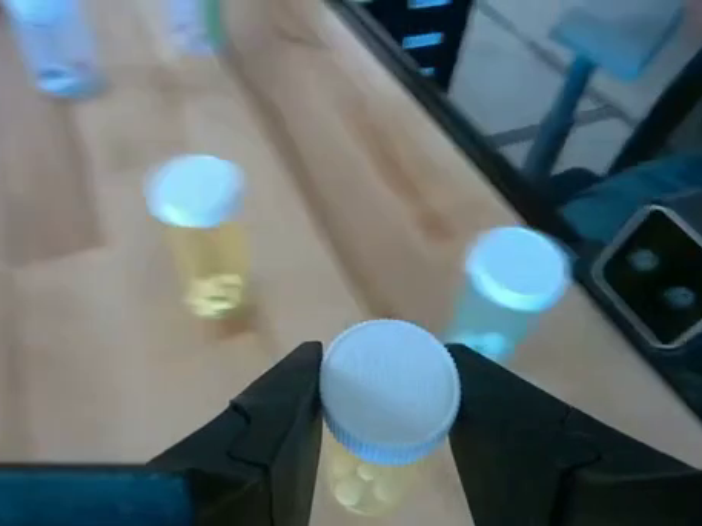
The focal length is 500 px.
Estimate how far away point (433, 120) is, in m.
0.29
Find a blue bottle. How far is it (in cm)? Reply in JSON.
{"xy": [51, 28], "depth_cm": 24.7}
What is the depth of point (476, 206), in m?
0.25
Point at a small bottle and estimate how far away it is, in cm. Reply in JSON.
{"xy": [389, 379], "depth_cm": 9.0}
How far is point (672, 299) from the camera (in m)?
0.18
